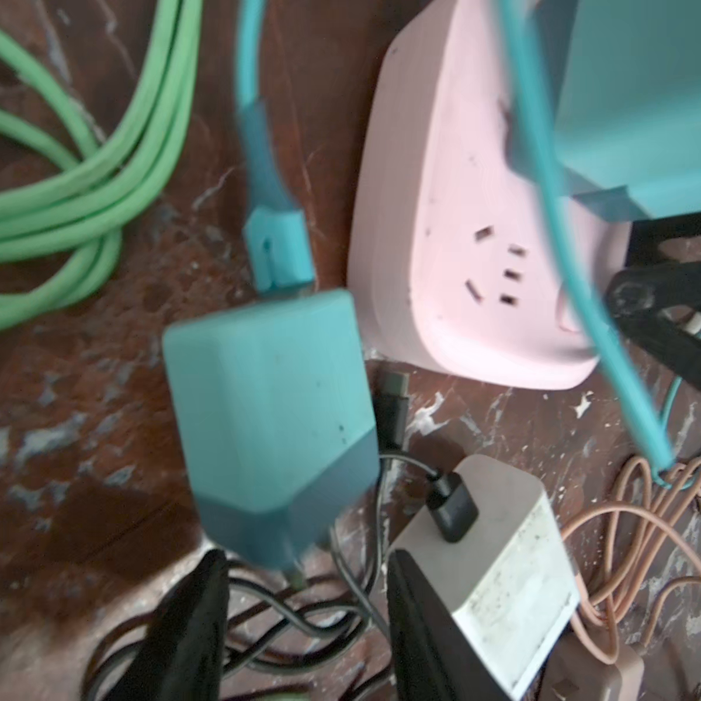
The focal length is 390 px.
Prompt: In image space from the wrist cam, does the gripper go up or down toward the pink socket near [468, 243]?
[A] up
[B] down
Response: A

Prompt: I'm aiming for the pink socket near [468, 243]: left or right from here?
[A] right
[B] left
Response: A

Prompt: What forward advance puts the fingertips level with the pink socket near [468, 243]?
[A] 5.2 cm
[B] 3.5 cm
Response: B

